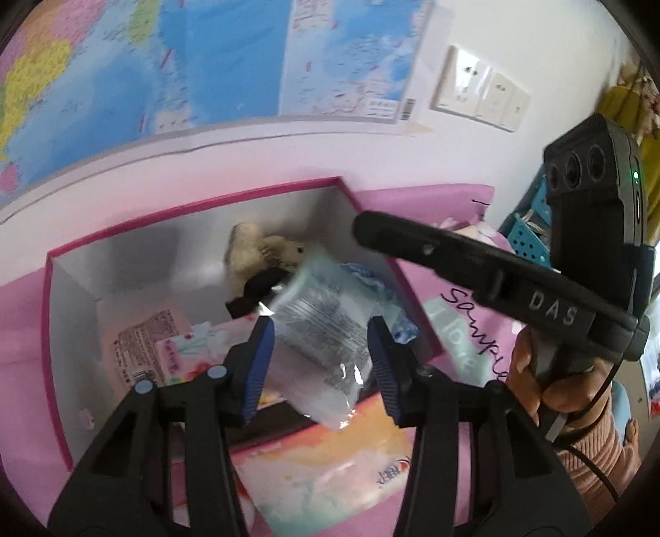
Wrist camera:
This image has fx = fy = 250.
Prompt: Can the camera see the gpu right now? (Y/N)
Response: N

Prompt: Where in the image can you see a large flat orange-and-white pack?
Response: (330,467)

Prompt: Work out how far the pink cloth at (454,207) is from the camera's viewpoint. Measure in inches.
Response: 15.3 inches

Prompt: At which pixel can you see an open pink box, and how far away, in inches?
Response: (199,207), 6.8 inches

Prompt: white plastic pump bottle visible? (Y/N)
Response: N

